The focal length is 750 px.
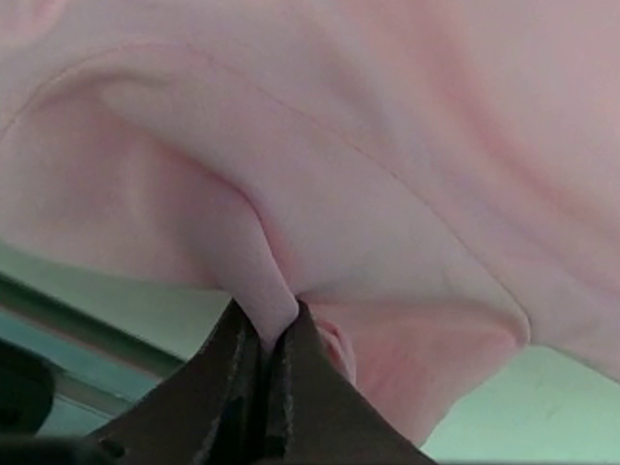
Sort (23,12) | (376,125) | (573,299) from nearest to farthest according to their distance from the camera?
(23,12), (376,125), (573,299)

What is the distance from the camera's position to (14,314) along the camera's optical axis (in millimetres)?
212

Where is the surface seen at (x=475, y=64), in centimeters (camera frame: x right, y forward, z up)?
(4.6, 20.7, 4.7)

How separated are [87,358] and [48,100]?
8.5cm

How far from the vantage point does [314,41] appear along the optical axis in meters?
0.19

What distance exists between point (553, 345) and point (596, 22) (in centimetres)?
10.7

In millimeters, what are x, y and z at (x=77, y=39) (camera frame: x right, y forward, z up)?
(-53, 170, 44)

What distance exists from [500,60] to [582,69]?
0.03 meters

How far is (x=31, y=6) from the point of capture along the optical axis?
0.17m

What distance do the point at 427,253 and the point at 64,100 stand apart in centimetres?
10.5

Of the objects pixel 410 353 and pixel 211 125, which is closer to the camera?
pixel 211 125

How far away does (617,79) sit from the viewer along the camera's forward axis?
22.2 cm

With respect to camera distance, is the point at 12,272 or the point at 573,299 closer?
the point at 12,272

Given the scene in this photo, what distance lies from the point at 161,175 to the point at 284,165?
0.03m

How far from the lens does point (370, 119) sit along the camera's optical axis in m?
0.20

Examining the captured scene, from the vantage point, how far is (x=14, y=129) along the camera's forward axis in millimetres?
175

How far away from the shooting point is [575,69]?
217 mm

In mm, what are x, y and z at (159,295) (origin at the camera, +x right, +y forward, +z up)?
(-44, 222, -19)

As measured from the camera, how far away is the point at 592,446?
291mm

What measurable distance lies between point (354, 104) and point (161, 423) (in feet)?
0.42

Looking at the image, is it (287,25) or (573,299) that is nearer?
(287,25)

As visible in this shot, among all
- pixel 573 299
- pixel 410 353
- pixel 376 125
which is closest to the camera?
pixel 376 125

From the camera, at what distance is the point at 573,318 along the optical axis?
9.72 inches
